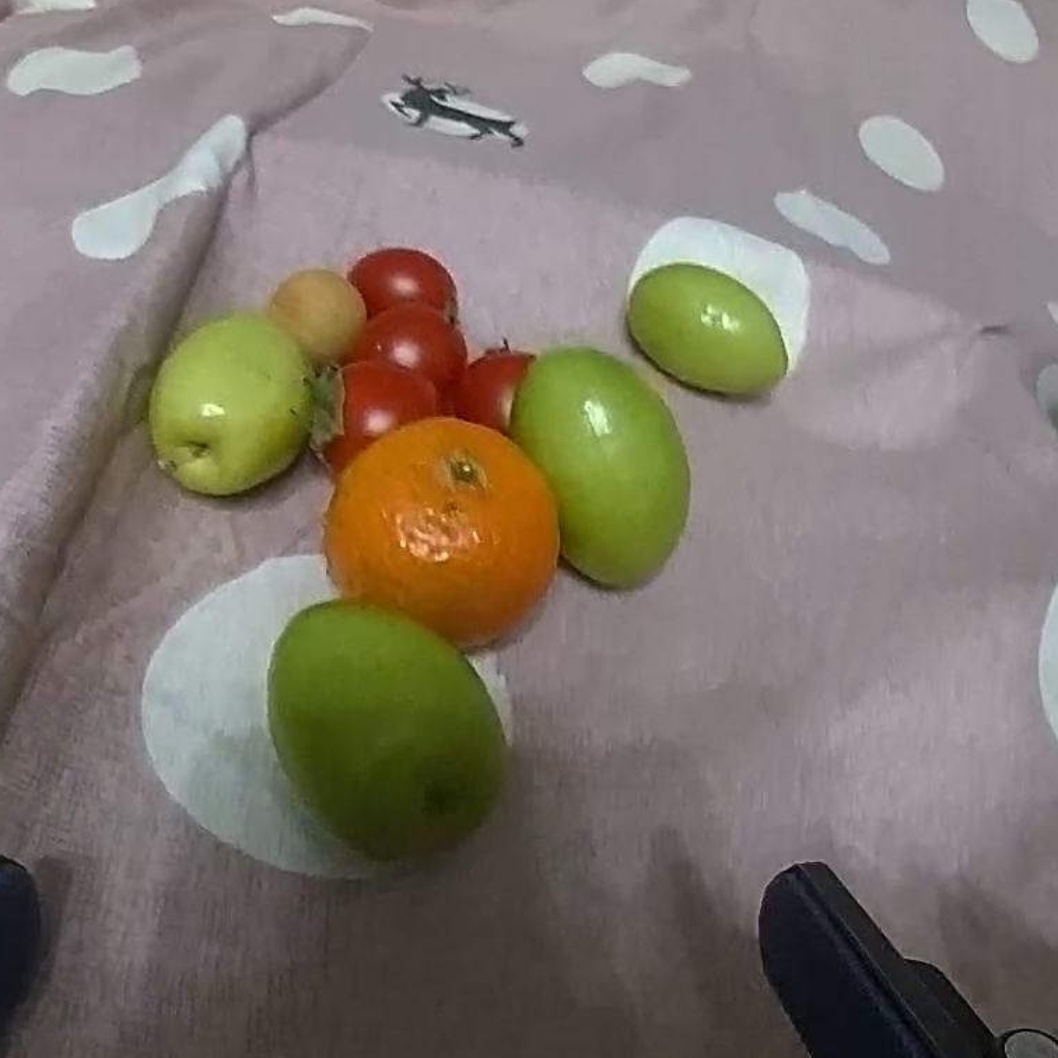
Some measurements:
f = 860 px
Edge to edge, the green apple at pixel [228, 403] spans 3cm.
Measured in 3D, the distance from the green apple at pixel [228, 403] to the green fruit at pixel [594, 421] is 7cm.
